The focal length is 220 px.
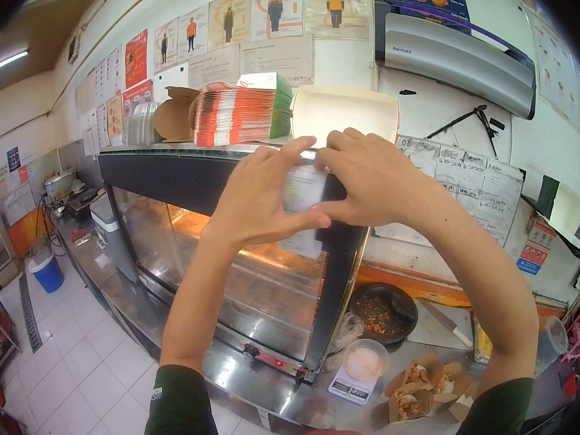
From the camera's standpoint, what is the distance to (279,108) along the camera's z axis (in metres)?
0.430

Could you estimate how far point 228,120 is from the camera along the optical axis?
12.77 inches

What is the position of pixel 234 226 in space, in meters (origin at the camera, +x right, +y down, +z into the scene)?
(-0.059, 0.009, 0.231)

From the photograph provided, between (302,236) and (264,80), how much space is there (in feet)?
1.158

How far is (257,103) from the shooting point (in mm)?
360

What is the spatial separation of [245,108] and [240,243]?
23.0cm

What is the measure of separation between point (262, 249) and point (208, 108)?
1.152ft

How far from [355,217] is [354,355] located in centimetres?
63.4

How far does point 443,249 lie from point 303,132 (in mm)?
341

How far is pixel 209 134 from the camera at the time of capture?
0.326 m

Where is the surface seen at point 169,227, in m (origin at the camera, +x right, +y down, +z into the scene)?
(-0.305, 0.022, 0.505)

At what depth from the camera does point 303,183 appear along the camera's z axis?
0.895ft

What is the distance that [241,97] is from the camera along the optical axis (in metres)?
0.318

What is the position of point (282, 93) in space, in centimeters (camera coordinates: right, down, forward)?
(-1.4, -27.1, 43.2)

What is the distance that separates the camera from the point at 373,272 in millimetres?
898

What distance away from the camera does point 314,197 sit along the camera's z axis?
0.269 m

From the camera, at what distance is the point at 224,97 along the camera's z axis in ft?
1.014
